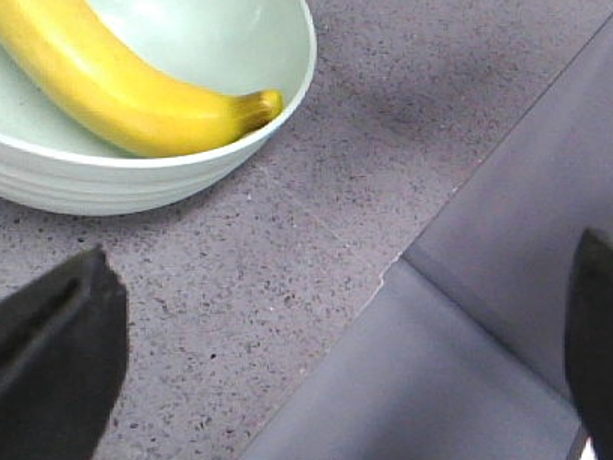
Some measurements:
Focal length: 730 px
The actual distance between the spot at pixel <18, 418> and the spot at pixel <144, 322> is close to 27.4 cm.
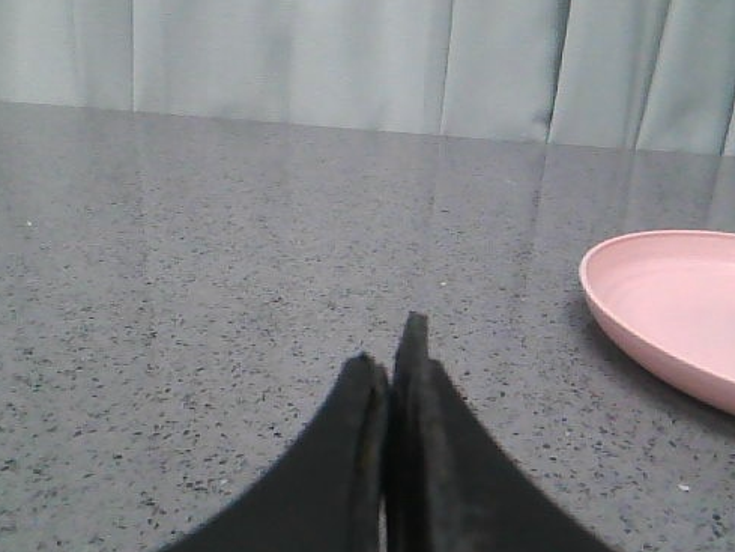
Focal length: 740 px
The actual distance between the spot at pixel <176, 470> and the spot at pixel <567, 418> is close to 14.8 cm.
